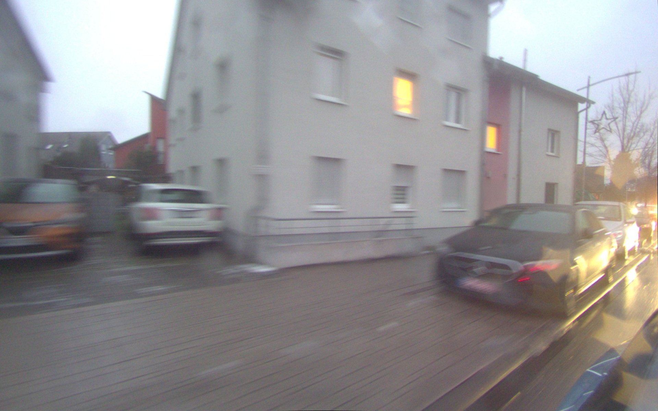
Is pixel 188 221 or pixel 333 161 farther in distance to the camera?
pixel 333 161

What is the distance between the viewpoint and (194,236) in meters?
7.48

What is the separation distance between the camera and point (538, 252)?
4410 mm

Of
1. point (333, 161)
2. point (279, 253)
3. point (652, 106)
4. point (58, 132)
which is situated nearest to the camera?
point (279, 253)

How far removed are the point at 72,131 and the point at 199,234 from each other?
6295cm

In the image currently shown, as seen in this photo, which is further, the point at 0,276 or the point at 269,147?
the point at 269,147

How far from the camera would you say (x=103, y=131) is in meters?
55.1

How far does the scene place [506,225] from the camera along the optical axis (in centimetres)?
687

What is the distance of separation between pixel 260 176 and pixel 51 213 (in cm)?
390

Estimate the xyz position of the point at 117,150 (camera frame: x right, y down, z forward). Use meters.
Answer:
(-19.94, -4.77, 32.76)

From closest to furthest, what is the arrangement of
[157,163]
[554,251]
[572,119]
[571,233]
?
1. [554,251]
2. [571,233]
3. [572,119]
4. [157,163]

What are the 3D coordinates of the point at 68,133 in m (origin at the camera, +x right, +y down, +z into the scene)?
(-41.76, -10.63, 55.46)

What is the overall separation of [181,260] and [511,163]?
1478cm

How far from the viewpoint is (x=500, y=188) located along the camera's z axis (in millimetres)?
13952

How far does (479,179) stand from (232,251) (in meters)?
8.85

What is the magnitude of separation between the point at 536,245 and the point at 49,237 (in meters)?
7.85

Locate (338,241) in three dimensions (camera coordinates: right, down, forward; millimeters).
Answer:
(303, 834, 7443)

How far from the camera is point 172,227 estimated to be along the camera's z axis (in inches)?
286

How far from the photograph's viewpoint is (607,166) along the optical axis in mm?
13561

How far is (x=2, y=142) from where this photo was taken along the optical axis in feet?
30.2

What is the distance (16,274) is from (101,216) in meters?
5.59

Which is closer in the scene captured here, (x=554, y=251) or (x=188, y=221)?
(x=554, y=251)

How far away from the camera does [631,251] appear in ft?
35.4
